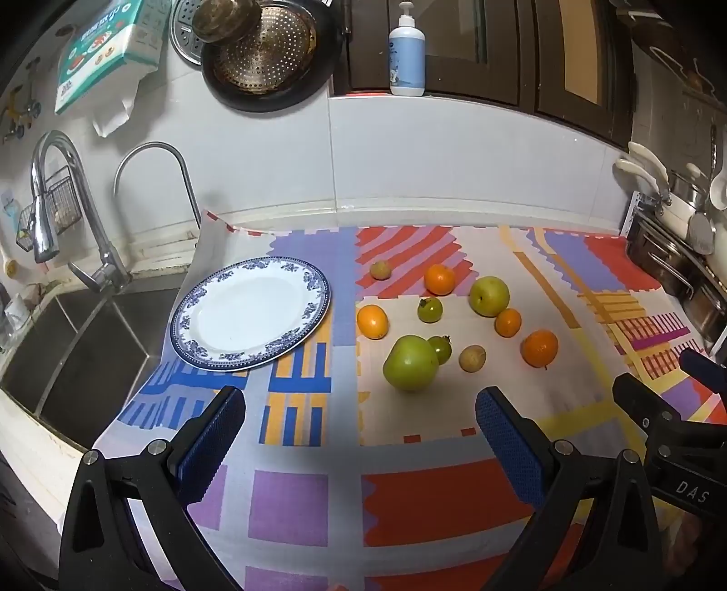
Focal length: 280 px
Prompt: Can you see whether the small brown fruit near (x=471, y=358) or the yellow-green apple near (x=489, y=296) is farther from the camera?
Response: the yellow-green apple

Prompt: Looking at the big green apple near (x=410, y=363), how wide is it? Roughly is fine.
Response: 5 centimeters

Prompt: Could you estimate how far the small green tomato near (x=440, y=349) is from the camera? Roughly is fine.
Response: 26 centimeters

